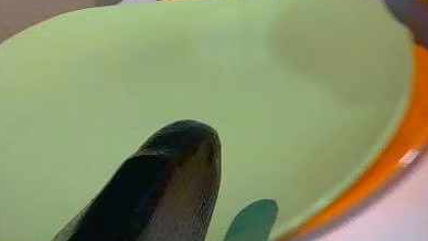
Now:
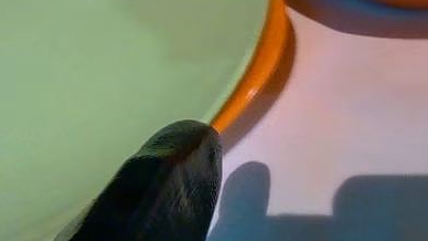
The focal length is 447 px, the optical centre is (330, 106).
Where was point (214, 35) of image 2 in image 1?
[382, 83]
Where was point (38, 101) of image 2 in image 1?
[238, 127]
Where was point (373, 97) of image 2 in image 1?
out of view
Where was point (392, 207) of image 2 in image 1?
out of view
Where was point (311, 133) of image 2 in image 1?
out of view
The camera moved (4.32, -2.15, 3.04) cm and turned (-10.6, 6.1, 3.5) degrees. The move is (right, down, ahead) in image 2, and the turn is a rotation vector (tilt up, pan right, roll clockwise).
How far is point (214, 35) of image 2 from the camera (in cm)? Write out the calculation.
In image 1: (382, 83)
Lens distortion: small
With the camera's turn undone = (382, 83) rotated by (10.6, -6.1, -3.5) degrees = (331, -3)
Parallax in x = 331 − 214 = 117 px
Pixels from centre = 331 − 330 = 1 px
Depth = (focal length × move right − pixels from centre × move ahead) ÷ parallax = (447 × 4.32 − 1 × 3.04) ÷ 117 = (1931.04 − 3.04) ÷ 117 = 1928 ÷ 117 = 16.5 cm
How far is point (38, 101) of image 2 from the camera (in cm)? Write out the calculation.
In image 1: (238, 127)
Lens distortion: small
With the camera's turn undone = (238, 127) rotated by (10.6, -6.1, -3.5) degrees = (185, 51)
Parallax in x = 185 − 38 = 147 px
Pixels from centre = 185 − 330 = -145 px
Depth = (focal length × move right − pixels from centre × move ahead) ÷ parallax = (447 × 4.32 − (-145) × 3.04) ÷ 147 = (1931.04 − (-440.8)) ÷ 147 = 2371.84 ÷ 147 = 16.1 cm
